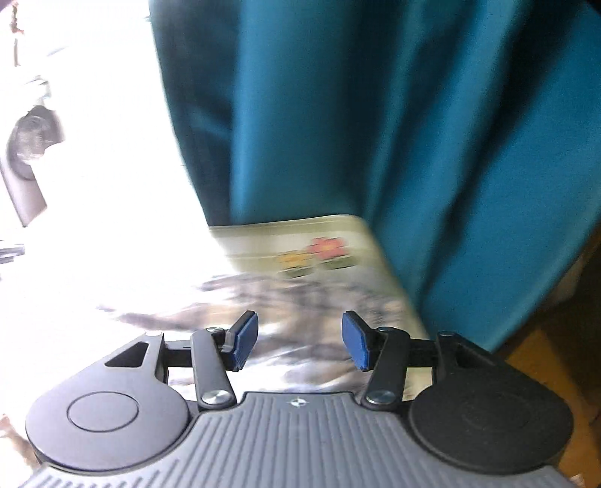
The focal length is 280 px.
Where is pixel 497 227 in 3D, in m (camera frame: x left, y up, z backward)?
(-0.143, 0.019, -0.162)

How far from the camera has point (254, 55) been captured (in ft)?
0.598

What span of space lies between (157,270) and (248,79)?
206 millimetres

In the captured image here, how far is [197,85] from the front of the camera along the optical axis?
227 mm

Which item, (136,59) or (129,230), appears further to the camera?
(136,59)

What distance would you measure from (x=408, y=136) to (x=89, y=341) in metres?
0.342

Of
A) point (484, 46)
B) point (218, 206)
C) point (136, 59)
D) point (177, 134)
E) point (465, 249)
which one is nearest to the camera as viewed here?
point (484, 46)

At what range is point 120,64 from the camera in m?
1.220

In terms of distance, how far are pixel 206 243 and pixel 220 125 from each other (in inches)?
5.25

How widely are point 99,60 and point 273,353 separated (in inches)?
78.02

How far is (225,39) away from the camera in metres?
0.194

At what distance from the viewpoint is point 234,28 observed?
0.186 m

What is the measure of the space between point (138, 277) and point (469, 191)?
0.306 meters

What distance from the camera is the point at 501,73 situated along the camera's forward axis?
0.110 meters

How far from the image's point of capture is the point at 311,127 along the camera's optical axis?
9.10 inches

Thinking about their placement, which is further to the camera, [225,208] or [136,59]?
[136,59]

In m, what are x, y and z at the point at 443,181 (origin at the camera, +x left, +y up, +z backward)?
(-0.113, 0.054, -0.189)

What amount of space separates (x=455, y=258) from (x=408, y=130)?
0.117m

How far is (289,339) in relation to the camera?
21.6 centimetres

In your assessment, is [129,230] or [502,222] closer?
[502,222]

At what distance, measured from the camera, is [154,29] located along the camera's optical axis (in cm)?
15.9

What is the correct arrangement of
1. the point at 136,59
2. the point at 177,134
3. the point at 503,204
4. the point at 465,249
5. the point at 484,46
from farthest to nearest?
the point at 136,59 > the point at 177,134 > the point at 465,249 > the point at 503,204 > the point at 484,46

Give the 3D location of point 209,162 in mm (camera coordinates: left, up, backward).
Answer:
(90, 100, -293)
